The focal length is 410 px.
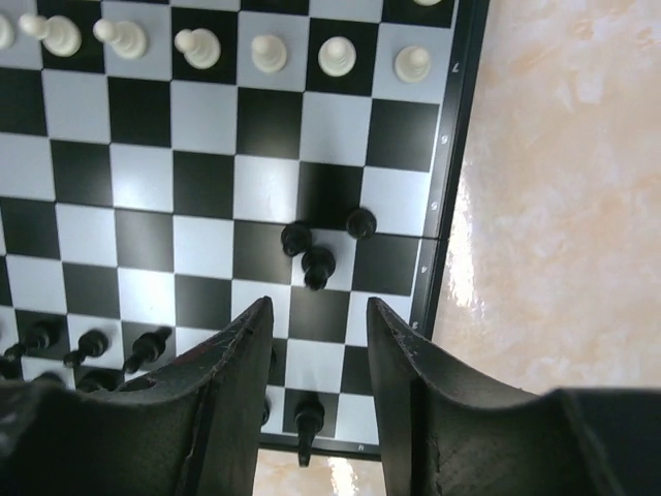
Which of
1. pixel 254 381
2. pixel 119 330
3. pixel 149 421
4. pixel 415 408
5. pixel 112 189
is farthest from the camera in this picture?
pixel 119 330

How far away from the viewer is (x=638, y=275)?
0.219 meters

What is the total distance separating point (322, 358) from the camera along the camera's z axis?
8.86 inches

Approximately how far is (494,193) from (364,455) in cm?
17.0

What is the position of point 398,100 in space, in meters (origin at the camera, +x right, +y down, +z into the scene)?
(0.031, -0.069, 0.186)

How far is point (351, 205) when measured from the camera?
200 mm

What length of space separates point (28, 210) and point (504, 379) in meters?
0.283

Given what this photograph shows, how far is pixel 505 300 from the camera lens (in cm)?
22.7

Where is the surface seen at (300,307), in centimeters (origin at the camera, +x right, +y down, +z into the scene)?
(-1.6, 3.0, 21.7)

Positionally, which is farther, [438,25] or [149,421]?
[438,25]

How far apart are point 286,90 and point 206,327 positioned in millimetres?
131

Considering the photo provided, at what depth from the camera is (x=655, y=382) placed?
0.237 meters

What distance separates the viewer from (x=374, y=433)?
0.781 ft

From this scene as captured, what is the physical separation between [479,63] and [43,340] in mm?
274

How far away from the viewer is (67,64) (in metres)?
0.189

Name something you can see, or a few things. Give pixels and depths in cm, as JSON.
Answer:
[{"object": "board", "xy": [208, 186], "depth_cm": 20.1}]

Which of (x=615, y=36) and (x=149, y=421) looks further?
(x=615, y=36)

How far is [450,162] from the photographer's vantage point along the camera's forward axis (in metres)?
0.192
